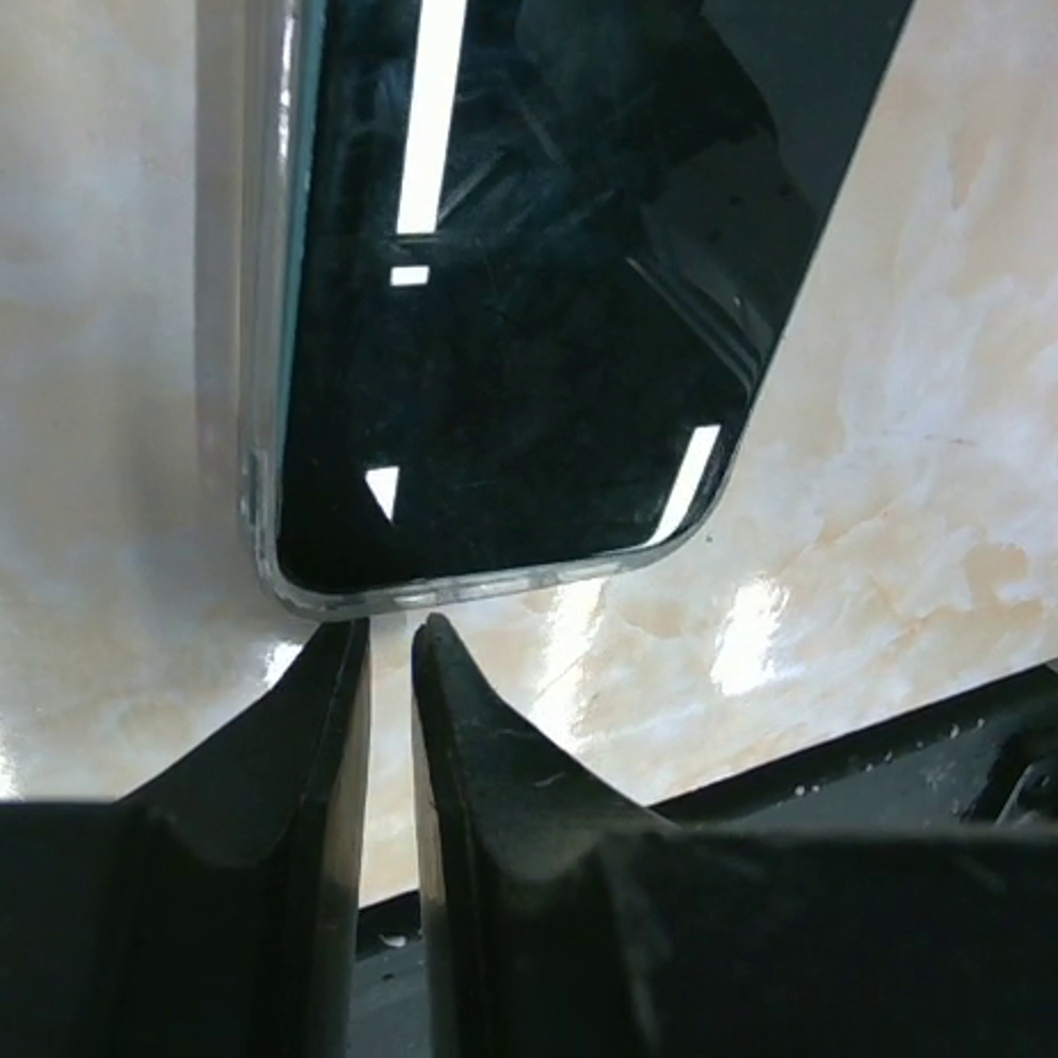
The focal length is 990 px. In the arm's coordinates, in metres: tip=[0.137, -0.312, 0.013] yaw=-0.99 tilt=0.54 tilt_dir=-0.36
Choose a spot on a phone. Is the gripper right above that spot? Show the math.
Phone: pixel (570, 126)
Where the gripper would land: (368, 619)
Gap right in the picture ≈ 0.016 m
Gap up in the picture ≈ 0.074 m
Picture right, in the arm's axes = (cos(yaw), sin(yaw)) = (cos(-0.99), sin(-0.99)) = (0.549, -0.836)
Picture up, in the arm's axes = (-sin(yaw), cos(yaw)) = (0.836, 0.549)
Move = gap right · picture right + gap up · picture up = 0.016 · (0.549, -0.836) + 0.074 · (0.836, 0.549) = (0.071, 0.027) m
New position = tip + move = (0.137, -0.312) + (0.071, 0.027) = (0.208, -0.285) m
Distance to move = √(0.071² + 0.027²) = 0.076 m
Lined up (within 0.02 m)? 0.076 ≥ 0.02, so no
